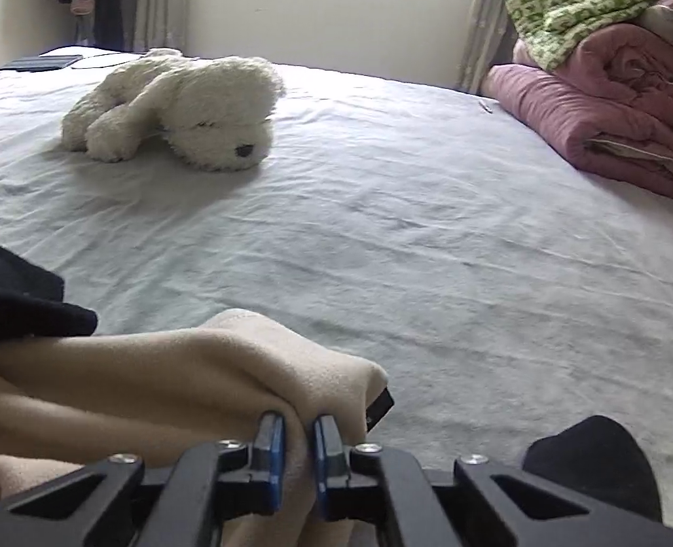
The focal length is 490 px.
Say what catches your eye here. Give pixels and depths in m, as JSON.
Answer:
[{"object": "garment", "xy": [99, 388], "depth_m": 0.149}]

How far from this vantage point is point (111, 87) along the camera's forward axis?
1.773 ft

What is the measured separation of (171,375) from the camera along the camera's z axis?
0.148 m

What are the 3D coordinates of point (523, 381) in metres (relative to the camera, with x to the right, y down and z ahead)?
(0.106, 0.059, 0.256)

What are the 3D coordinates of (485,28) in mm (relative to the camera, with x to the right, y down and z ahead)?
(709, -1149, 2001)

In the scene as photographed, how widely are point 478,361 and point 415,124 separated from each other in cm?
64.0

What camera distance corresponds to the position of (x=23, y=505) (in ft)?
0.197

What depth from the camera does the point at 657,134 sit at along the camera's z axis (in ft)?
2.452

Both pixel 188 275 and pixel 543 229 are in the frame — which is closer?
pixel 188 275

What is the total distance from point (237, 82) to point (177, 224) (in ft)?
0.599

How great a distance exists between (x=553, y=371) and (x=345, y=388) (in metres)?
0.175

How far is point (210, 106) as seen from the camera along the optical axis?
45.8cm

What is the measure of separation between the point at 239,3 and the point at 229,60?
2.119 meters

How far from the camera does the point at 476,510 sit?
0.073 metres

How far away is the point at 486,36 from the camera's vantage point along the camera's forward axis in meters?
2.019

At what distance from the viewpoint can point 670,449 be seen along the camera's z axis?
0.218 metres

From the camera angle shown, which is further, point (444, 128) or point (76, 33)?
point (76, 33)

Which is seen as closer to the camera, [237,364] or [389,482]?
[389,482]
